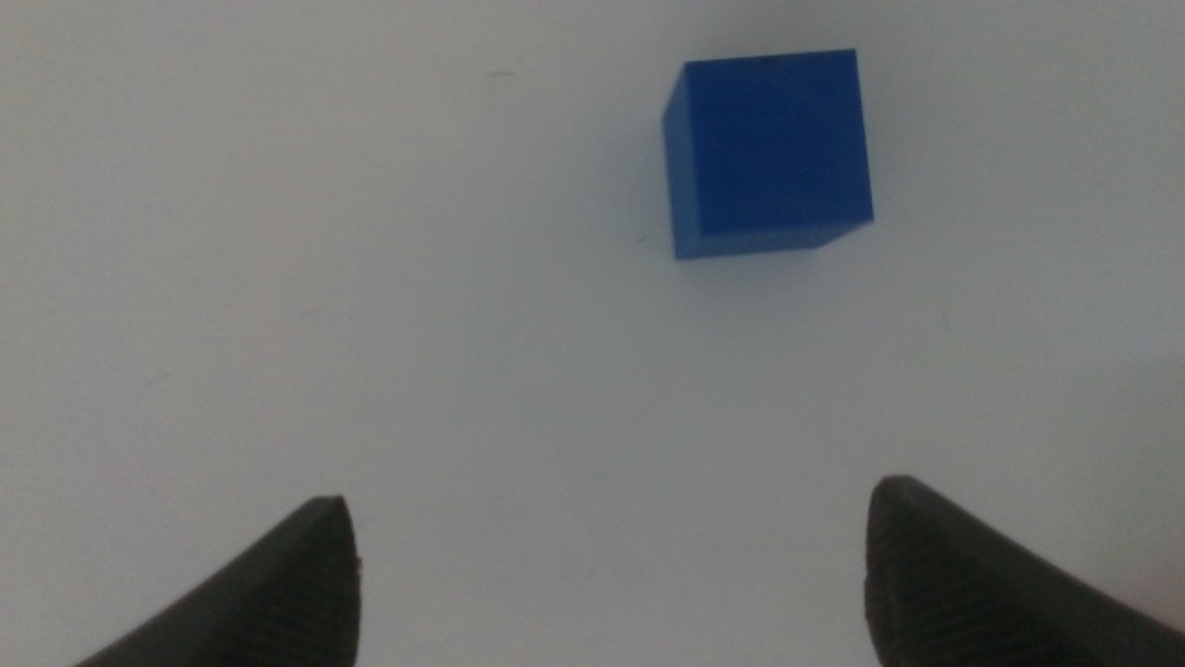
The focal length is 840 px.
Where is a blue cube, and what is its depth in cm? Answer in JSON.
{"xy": [763, 119], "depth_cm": 24.1}
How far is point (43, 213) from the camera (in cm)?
27.7
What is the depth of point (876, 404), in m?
0.290
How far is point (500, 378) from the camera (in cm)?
28.3
